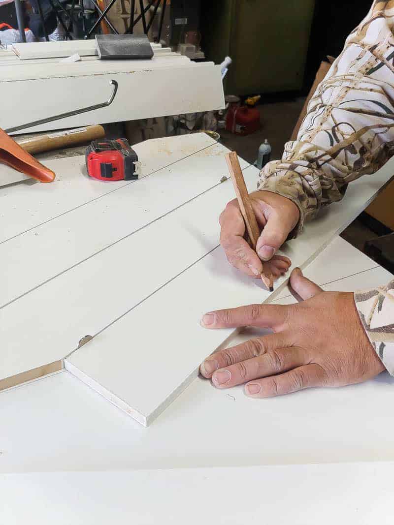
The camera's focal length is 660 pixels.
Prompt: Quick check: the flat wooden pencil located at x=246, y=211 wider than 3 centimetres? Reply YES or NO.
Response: NO

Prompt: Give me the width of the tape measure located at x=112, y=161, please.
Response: 8.1 centimetres

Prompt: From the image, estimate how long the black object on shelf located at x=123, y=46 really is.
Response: 9.5 centimetres

